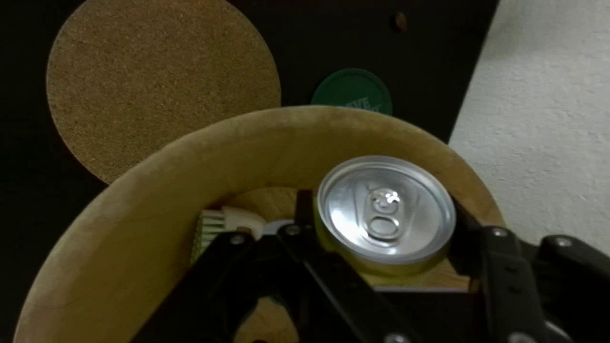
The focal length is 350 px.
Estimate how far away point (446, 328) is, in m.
0.083
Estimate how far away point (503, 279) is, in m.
0.091
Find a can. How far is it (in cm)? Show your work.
Position in the image: (386, 210)
Endpoints: (319, 214), (455, 214)
Span in pixels = 455 - 319 = 136 px
Real span ≈ 5.5 cm
Depth = focal length × real span / span in pixels = 350 × 5.5 / 136 = 14.2 cm
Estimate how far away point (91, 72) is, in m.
0.275
